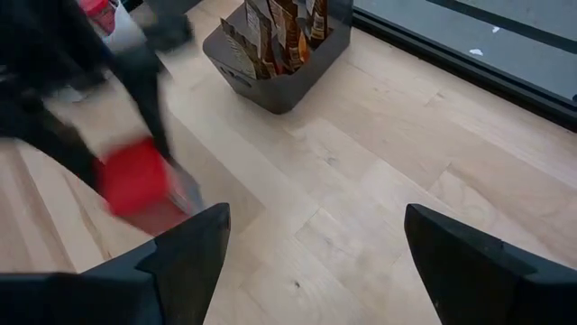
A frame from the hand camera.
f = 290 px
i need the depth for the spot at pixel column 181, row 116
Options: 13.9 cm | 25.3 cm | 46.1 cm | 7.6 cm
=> 46.1 cm
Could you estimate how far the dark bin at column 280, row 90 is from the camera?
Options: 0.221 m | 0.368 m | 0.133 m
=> 0.368 m
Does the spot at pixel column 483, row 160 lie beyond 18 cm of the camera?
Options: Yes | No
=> Yes
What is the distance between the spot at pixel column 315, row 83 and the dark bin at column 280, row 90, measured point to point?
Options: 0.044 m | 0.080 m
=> 0.080 m
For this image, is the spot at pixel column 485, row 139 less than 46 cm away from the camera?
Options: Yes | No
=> Yes
